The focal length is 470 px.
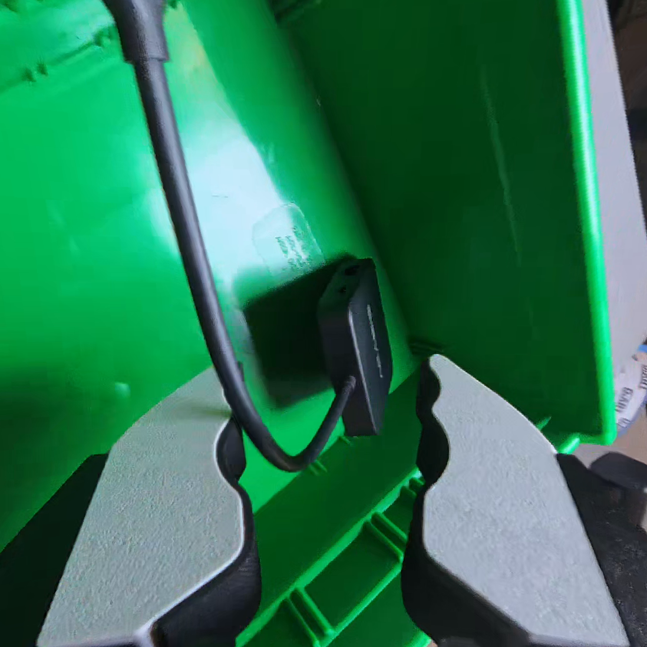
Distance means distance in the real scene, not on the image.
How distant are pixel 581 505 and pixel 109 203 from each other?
0.164m

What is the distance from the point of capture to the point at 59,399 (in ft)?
0.564

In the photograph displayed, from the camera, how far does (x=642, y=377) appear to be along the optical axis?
1.441ft

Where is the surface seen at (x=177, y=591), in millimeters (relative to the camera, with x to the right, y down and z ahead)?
(-21, 38, 62)

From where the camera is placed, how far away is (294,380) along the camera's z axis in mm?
221

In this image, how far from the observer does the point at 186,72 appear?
0.176 metres

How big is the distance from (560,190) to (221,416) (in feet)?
0.386

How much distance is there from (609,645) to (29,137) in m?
0.186

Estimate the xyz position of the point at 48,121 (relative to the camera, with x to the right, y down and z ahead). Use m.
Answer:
(-0.083, -0.058, 0.157)

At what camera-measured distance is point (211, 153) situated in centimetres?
18.4

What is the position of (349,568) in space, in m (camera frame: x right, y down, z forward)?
(0.011, 0.104, 0.184)

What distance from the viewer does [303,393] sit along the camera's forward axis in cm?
22.5

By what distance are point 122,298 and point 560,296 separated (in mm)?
156

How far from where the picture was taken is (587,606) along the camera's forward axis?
59 mm

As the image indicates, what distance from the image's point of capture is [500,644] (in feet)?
0.187

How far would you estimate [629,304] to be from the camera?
37.0 cm

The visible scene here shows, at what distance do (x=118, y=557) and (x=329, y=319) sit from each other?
119 mm
